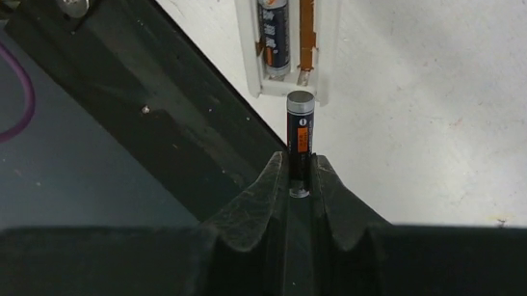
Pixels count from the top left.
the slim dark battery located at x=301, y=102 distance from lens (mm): 137
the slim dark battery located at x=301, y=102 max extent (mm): 43
